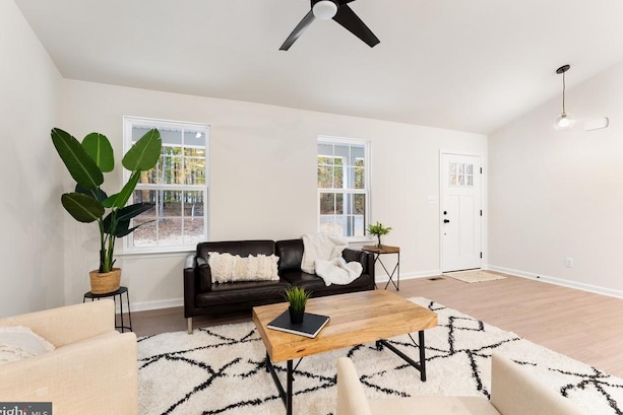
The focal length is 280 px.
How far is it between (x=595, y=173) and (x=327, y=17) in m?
4.58

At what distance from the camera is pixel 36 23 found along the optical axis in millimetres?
2343

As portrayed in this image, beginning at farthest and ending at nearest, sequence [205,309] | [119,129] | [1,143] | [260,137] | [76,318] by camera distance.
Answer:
[260,137] → [119,129] → [205,309] → [1,143] → [76,318]

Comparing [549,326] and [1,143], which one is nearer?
[1,143]

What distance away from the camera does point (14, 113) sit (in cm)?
208

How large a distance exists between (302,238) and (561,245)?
4.01 m

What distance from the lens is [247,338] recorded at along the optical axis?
2545mm

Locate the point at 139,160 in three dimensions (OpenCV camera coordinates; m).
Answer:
(-1.63, -0.44, 2.68)

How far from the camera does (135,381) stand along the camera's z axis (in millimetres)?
1302

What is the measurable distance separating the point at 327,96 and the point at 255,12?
1505mm

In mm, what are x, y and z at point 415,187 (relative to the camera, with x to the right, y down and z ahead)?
(1749, -342, 4848)

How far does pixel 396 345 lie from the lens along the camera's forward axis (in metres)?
2.40

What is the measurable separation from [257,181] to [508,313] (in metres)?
3.36

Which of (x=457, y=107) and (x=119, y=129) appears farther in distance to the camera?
(x=457, y=107)

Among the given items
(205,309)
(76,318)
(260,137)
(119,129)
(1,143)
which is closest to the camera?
(76,318)

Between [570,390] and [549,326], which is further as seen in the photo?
[549,326]

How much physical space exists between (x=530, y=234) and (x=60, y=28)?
6610mm

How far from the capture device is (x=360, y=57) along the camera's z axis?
3.19 meters

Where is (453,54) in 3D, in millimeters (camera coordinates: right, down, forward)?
(1632, -1762, 3306)

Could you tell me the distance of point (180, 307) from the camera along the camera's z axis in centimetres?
336

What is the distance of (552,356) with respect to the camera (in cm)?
226

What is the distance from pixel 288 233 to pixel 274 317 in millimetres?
2103

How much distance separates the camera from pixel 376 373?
201 centimetres
